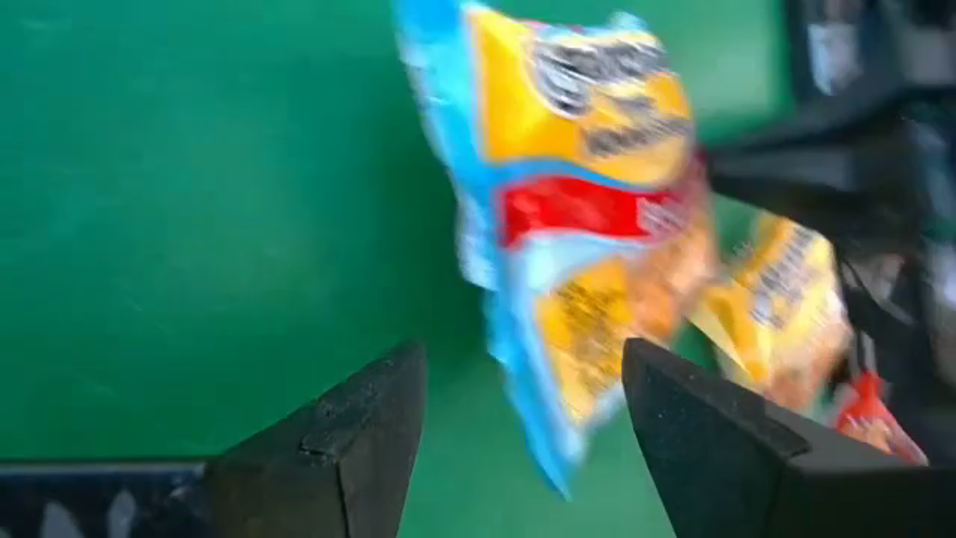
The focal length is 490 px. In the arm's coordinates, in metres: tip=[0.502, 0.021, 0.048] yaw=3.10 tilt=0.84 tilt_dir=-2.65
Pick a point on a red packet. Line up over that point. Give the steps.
Red packet: pixel (868, 423)
Where the gripper would land: (519, 357)
Gap right in the image ~ 0.327 m
Gap up in the image ~ -0.073 m
Image right, in the arm's axes = (cos(yaw), sin(yaw)) = (cos(3.10), sin(3.10)) = (-0.999, 0.042)
Image up, in the arm's axes = (-sin(yaw), cos(yaw)) = (-0.042, -0.999)
Move = gap right * image right + gap up * image up = 0.327 * (-0.999, 0.042) + (-0.073) * (-0.042, -0.999) = (-0.324, 0.087) m
New position = tip + move = (0.502, 0.021) + (-0.324, 0.087) = (0.178, 0.108) m
Length of the move = sqrt((-0.324)**2 + 0.087**2) = 0.335 m
Lined up to begin with (within 0.02 m)? 0.335 >= 0.02, so no
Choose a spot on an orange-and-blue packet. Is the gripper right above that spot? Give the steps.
Orange-and-blue packet: pixel (556, 106)
Where the gripper would land: (519, 357)
Gap right in the image ~ 0.010 m
Gap up in the image ~ 0.059 m
Image right, in the arm's axes = (cos(yaw), sin(yaw)) = (cos(3.10), sin(3.10)) = (-0.999, 0.042)
Image up, in the arm's axes = (-sin(yaw), cos(yaw)) = (-0.042, -0.999)
Move = gap right * image right + gap up * image up = 0.010 * (-0.999, 0.042) + 0.059 * (-0.042, -0.999) = (-0.012, -0.059) m
New position = tip + move = (0.502, 0.021) + (-0.012, -0.059) = (0.490, -0.038) m
Length of the move = sqrt((-0.012)**2 + (-0.059)**2) = 0.060 m
Lined up (within 0.02 m)? 0.060 >= 0.02, so no
